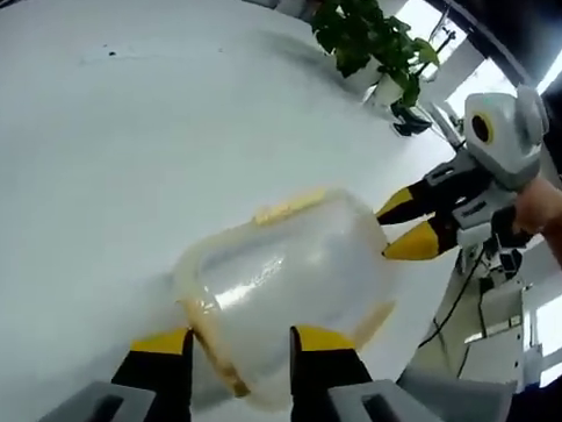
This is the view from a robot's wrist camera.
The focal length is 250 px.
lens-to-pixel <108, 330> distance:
5.1in.
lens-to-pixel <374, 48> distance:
18.8in.
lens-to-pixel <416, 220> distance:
16.8in.
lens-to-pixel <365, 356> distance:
9.1in.
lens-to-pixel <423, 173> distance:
23.6in.
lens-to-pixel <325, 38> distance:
22.2in.
